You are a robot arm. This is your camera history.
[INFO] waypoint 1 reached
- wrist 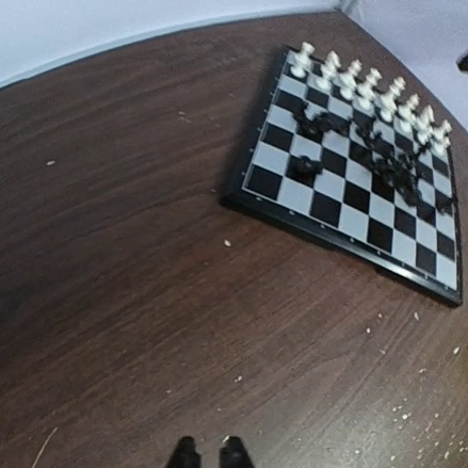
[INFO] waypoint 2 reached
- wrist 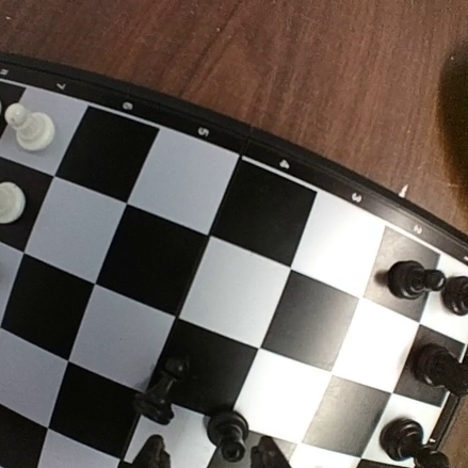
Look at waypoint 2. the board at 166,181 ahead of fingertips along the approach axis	6.7 centimetres
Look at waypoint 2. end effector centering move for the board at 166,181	left 1.6 centimetres, then up 6.2 centimetres
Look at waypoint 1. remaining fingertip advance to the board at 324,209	25.0 centimetres
